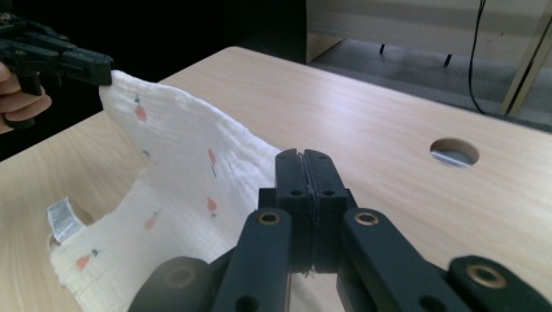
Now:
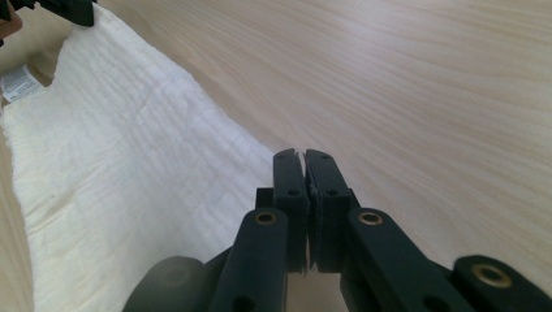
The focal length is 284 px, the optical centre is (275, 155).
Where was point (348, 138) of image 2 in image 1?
[293, 298]
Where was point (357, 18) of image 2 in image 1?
hidden
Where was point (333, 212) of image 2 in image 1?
on the gripper
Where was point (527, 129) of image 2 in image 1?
hidden
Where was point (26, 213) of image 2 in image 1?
out of view
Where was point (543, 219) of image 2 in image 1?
out of view
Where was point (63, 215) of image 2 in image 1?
out of view
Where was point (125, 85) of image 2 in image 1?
[133, 239]
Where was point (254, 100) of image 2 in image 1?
hidden
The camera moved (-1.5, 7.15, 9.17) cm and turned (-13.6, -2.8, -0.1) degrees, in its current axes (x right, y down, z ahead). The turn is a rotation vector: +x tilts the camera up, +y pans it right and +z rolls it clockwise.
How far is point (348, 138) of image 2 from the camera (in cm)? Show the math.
Match in image 1: (293, 298)
Lens distortion: small
With the camera's turn undone = (293, 298) rotated by (13.6, 2.8, 0.1) degrees = (305, 222)
Shift in y = 222 - 138 = 84 px
Pixels from centre = 222 - 155 = 67 px
Depth = (focal length * move down - pixels from centre * move ahead) / shift = (284 * 7.15 - 67 * 9.17) / 84 = (2030.6 - 614.39) / 84 = 1416.21 / 84 = 16.9 cm
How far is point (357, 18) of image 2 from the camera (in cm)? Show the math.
Match in image 1: hidden, so can't triangulate
Estimated depth: about 23.0 cm
